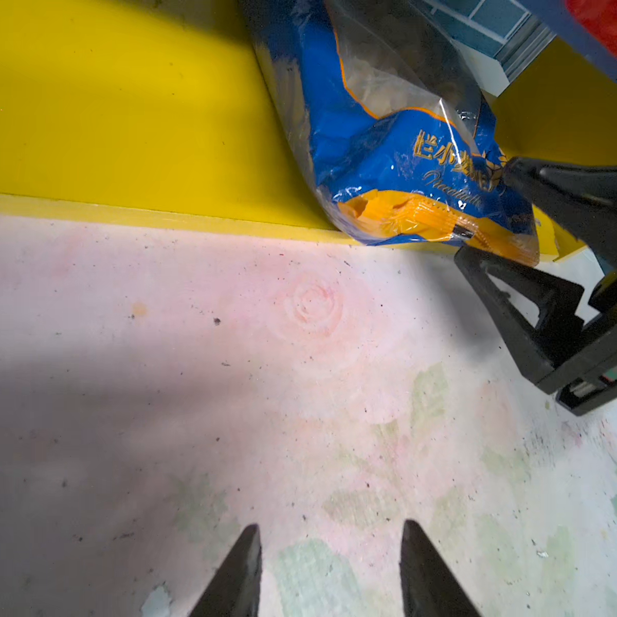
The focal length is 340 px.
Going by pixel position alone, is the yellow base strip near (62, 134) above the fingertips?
Yes.
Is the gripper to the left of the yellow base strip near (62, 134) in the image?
No.
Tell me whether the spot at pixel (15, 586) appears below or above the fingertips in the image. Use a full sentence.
In the image, the spot at pixel (15, 586) is below the fingertips.
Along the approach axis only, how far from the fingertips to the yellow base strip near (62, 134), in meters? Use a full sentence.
For the fingertips to be even with the yellow base strip near (62, 134), the arm must advance 0.107 meters.
